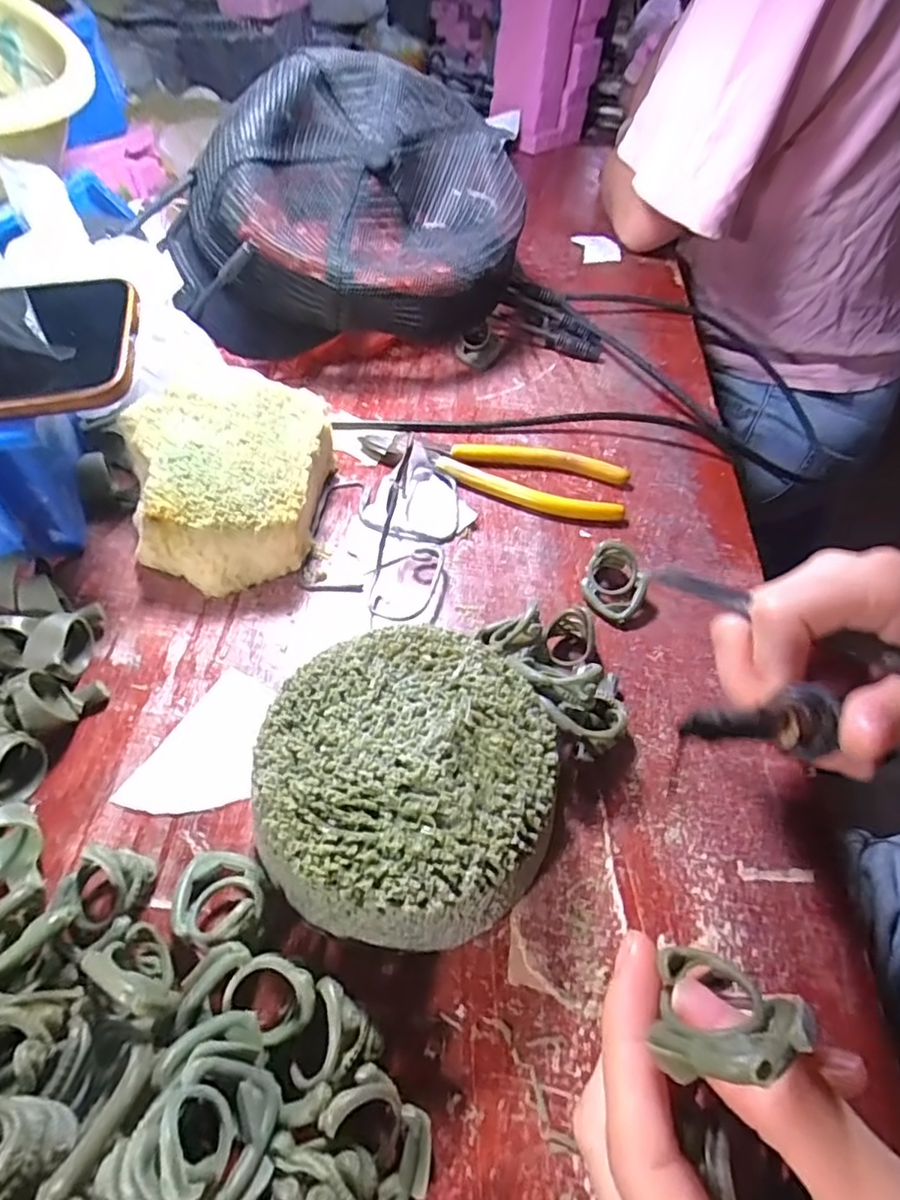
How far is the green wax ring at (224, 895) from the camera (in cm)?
19.7
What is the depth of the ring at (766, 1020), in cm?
12.8
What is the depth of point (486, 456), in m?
0.339
